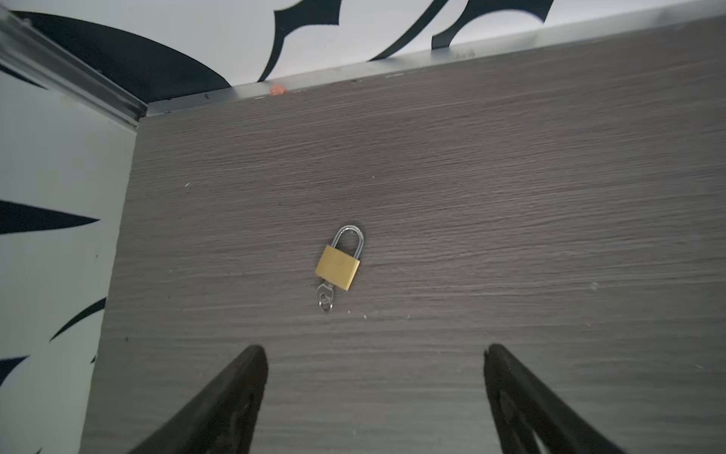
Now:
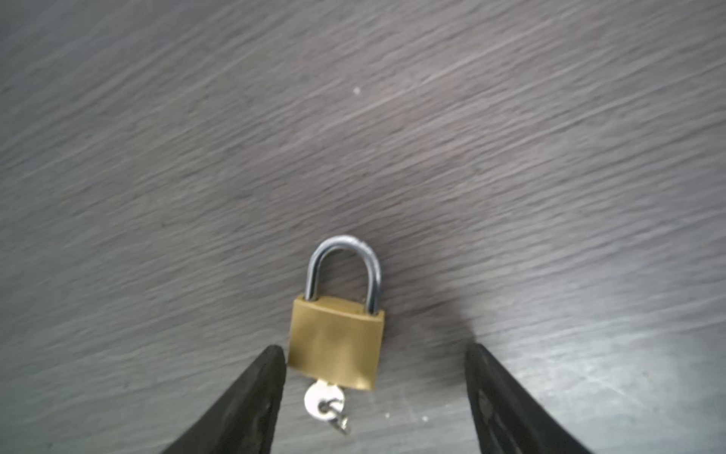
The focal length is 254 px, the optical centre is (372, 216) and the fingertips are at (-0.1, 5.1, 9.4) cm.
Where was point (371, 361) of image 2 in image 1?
[349, 277]
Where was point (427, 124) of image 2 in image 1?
[395, 195]
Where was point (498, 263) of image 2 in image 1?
[409, 253]
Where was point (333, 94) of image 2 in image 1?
[364, 175]
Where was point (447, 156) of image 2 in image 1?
[399, 208]
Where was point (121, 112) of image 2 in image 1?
[280, 158]
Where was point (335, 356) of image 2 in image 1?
[337, 268]
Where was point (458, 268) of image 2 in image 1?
[394, 251]
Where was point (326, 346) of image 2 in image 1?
[333, 267]
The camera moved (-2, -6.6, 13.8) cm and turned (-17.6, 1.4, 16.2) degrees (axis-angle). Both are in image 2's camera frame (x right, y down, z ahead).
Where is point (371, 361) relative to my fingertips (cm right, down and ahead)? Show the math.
Same point in image 1: (349, 277)
Lens distortion: small
With the camera's turn undone = (349, 277) rotated by (17.6, -1.4, -16.2) degrees = (350, 204)
Disparity in y = 204 − 361 = -157 px
Pixels from centre = 204 − 216 = -12 px
Depth = (focal length × move down − pixels from centre × move ahead) ÷ disparity = (254 × (-6.6) − (-12) × 13.8) ÷ (-157) = (-1676.4 − (-165.6)) ÷ (-157) = -1510.8 ÷ (-157) = 9.6 cm
Right of the camera ≈ 0.0 cm
Down from the camera ≈ 5.1 cm
From the fingertips = (right, down, depth) − fingertips = (0.0, 5.1, 9.6) − (-0.1, 5.1, 9.4) = (0.1, 0.0, 0.2) cm
Is that point where the fingertips would close? yes
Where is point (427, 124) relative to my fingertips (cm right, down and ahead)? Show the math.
Same point in image 1: (395, 195)
Lens distortion: small
With the camera's turn undone = (395, 195) rotated by (17.6, -1.4, -16.2) degrees = (371, 108)
Disparity in x = 371 − 427 = -56 px
Pixels from centre = 371 − 372 = -1 px
Depth = (focal length × move right − pixels from centre × move ahead) ÷ disparity = (254 × (-2) − (-1) × 13.8) ÷ (-56) = (-508 − (-13.8)) ÷ (-56) = -494.2 ÷ (-56) = 8.8 cm
Right of the camera ≈ 1.9 cm
Down from the camera ≈ -3.0 cm
From the fingertips = (right, down, depth) − fingertips = (1.9, -3.0, 8.8) − (-0.1, 5.1, 9.4) = (2.0, -8.1, -0.6) cm
Is that point where the fingertips would close? no
